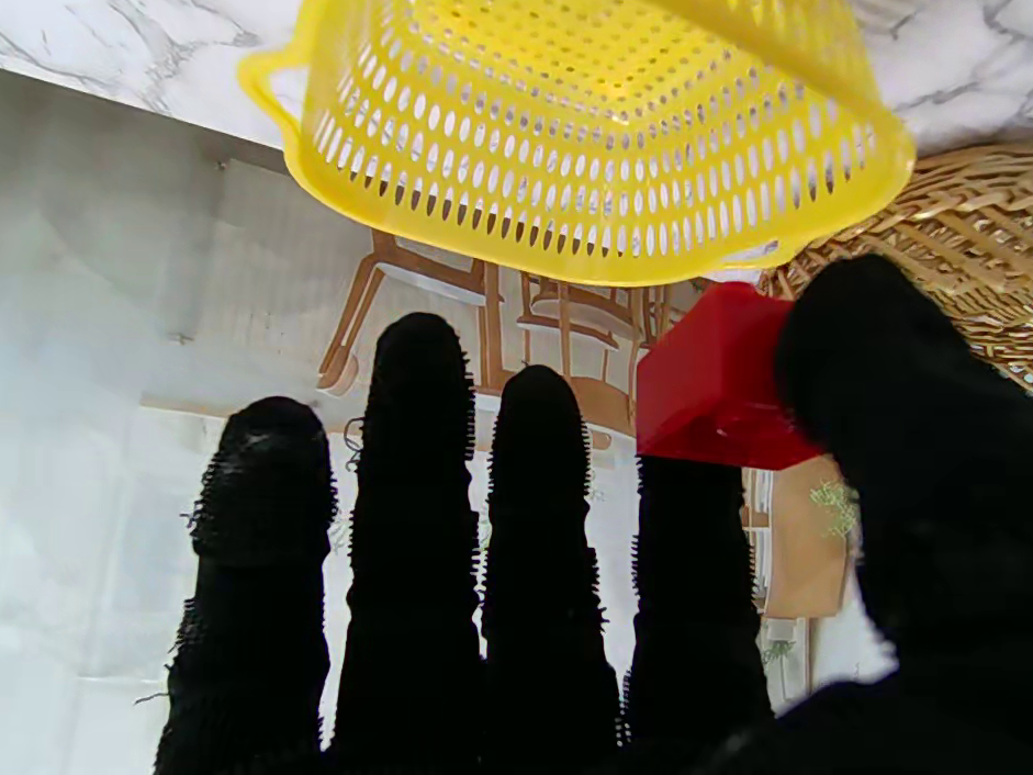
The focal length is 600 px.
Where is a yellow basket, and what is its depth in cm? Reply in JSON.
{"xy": [590, 138], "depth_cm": 25.6}
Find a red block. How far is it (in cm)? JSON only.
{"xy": [711, 418], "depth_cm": 9.4}
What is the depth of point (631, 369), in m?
0.778
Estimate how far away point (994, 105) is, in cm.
22.4
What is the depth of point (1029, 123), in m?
0.232
